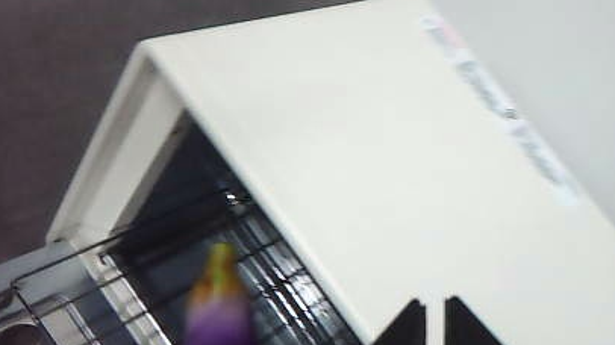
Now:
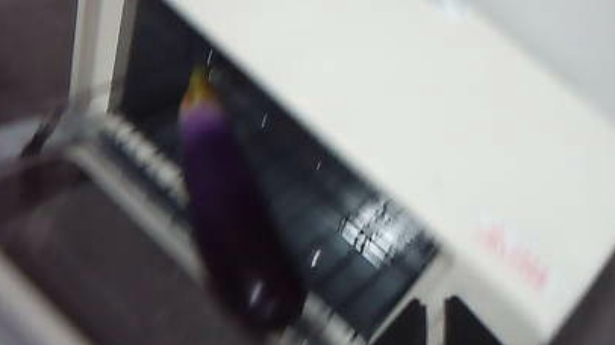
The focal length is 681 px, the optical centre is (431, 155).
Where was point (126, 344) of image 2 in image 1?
out of view
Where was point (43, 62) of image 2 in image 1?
[19, 149]
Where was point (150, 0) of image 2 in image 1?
[196, 142]
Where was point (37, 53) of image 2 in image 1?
[13, 135]
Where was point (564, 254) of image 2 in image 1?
out of view
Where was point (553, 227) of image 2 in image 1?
out of view
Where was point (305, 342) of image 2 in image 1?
out of view
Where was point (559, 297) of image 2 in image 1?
out of view
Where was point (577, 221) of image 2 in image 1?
out of view
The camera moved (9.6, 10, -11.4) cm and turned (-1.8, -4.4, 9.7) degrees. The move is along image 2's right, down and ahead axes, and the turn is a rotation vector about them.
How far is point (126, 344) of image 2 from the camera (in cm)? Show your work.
Same point in image 1: out of view, so can't triangulate
Depth ≈ 45.4 cm
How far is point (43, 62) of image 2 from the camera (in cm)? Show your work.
Same point in image 1: (19, 149)
Lens distortion: small
With the camera's turn undone = (19, 149) rotated by (1.8, 4.4, -9.7) degrees = (90, 191)
Shift in y = 191 - 62 = 129 px
Pixels from centre = 191 - 155 = 36 px
Depth = (focal length * move down - pixels from centre * move ahead) / shift = (681 * 10 - 36 * (-11.4)) / 129 = (6810 - (-410.4)) / 129 = 7220.4 / 129 = 56.0 cm
